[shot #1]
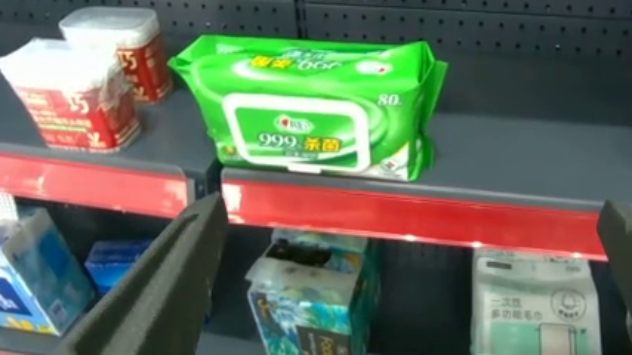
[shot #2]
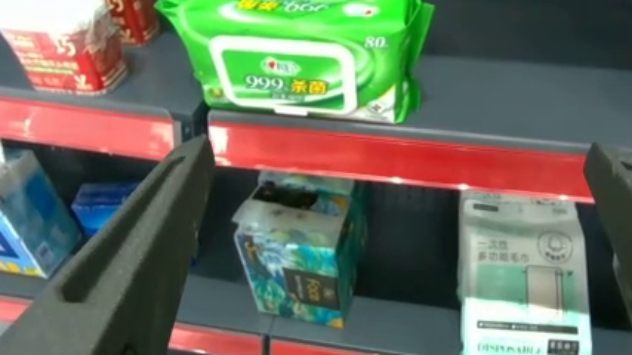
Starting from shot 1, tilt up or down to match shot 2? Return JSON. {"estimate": "down"}
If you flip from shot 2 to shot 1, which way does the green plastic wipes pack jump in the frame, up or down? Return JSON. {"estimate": "down"}
